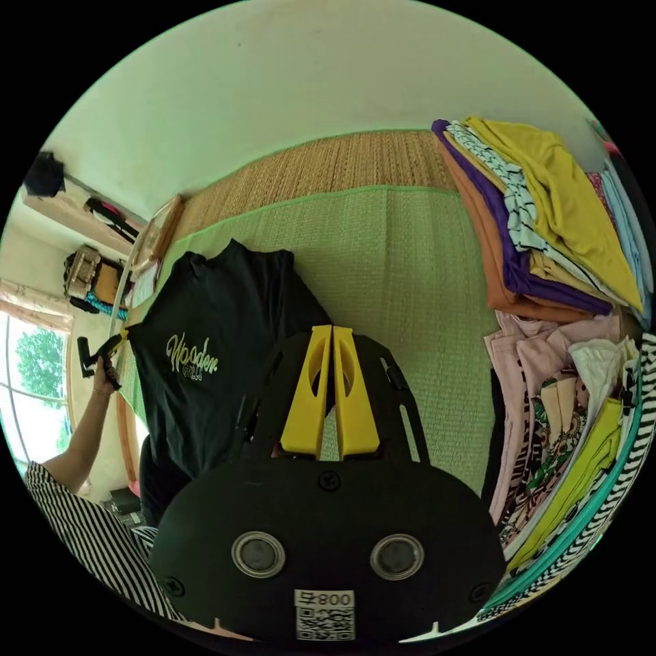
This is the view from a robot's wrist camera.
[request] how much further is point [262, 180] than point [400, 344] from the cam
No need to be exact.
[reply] Something like 210 millimetres.
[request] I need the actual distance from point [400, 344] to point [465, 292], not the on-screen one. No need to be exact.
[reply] About 146 millimetres.
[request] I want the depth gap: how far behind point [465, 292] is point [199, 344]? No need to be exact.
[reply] Around 178 millimetres, I think.
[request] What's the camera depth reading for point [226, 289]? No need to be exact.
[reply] Around 454 millimetres.
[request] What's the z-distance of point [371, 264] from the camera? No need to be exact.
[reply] It's roughly 339 millimetres from the lens.
